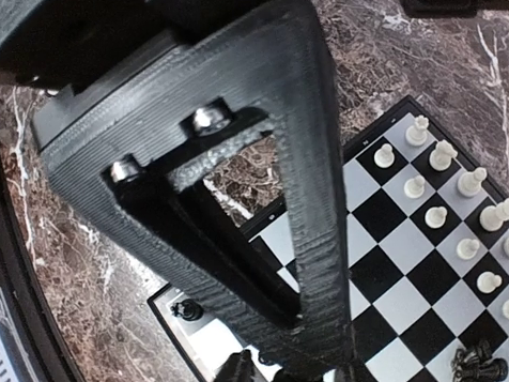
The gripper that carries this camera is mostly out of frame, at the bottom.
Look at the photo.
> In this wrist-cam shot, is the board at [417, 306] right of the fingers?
yes
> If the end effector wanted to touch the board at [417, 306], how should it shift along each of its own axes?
right 9.1 centimetres / down 10.2 centimetres / forward 12.3 centimetres
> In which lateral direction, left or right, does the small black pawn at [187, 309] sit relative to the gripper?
left
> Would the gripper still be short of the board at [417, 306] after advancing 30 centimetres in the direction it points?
no
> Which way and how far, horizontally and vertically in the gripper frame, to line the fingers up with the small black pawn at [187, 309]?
left 8.0 centimetres / down 11.0 centimetres
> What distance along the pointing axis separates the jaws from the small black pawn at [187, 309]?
12.8 centimetres
